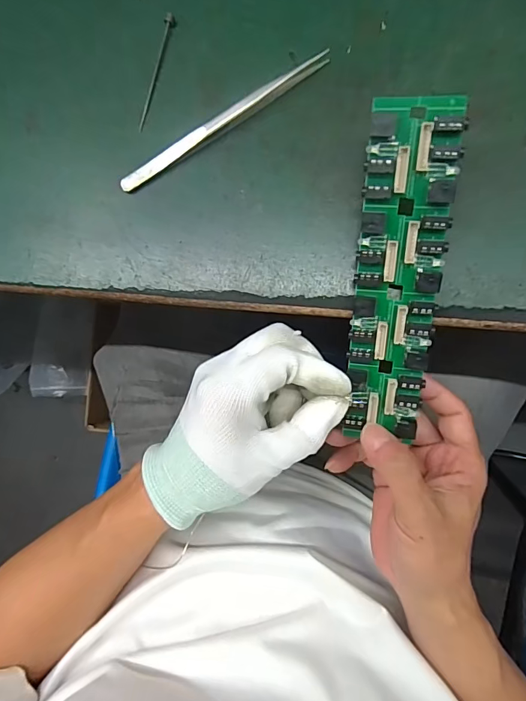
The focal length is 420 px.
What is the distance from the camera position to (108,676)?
0.830ft

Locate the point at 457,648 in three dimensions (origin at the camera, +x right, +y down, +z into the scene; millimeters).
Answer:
(111, 171, 239)

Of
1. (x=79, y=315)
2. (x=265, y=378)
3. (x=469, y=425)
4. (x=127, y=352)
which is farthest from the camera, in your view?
(x=79, y=315)

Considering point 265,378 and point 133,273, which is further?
point 133,273

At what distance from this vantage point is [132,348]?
1.439ft

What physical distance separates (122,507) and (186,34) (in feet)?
0.935

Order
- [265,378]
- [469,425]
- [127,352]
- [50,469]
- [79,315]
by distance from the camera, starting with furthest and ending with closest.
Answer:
[50,469]
[79,315]
[127,352]
[469,425]
[265,378]

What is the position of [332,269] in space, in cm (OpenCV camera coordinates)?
(3.9, -4.6, 23.8)

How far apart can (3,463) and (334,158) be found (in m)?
1.177

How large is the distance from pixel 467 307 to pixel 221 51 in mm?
204

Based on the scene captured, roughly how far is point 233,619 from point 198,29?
1.238ft

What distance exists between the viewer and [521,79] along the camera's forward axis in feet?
0.734

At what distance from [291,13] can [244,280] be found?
15.6 cm

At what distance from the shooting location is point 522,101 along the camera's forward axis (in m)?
0.224

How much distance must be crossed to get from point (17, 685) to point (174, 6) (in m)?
0.432

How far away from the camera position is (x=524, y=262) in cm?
22.3

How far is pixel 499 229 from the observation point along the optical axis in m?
0.225

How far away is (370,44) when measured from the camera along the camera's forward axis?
0.235 m

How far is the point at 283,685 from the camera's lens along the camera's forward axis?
0.250 metres

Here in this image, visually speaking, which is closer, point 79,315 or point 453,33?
point 453,33

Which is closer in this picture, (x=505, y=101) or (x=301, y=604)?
(x=505, y=101)

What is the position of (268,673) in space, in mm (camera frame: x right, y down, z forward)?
(4, 197, 256)

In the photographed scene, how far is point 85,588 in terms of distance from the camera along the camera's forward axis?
27.5 centimetres
